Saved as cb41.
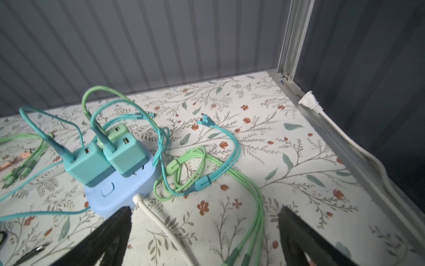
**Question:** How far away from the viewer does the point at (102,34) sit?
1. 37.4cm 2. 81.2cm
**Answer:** 1.

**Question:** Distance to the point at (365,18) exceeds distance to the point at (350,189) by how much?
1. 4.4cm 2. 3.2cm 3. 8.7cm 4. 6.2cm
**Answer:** 1.

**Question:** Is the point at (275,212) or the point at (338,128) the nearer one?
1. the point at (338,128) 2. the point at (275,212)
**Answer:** 2.

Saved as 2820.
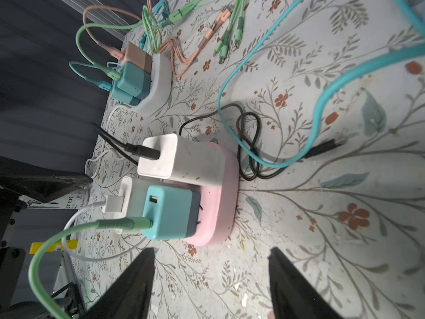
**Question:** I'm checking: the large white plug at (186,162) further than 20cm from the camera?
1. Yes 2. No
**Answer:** 2.

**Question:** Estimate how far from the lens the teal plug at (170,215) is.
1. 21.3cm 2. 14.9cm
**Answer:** 2.

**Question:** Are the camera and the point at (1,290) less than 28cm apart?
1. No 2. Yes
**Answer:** 2.

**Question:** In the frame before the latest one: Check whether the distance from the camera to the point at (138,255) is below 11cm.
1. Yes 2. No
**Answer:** 2.

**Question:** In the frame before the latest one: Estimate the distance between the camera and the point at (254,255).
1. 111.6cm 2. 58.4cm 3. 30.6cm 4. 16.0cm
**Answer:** 4.

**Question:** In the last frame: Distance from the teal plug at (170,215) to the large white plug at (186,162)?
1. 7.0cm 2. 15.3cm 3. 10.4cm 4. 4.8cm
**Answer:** 4.

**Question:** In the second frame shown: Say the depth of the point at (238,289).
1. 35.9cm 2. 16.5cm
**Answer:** 2.

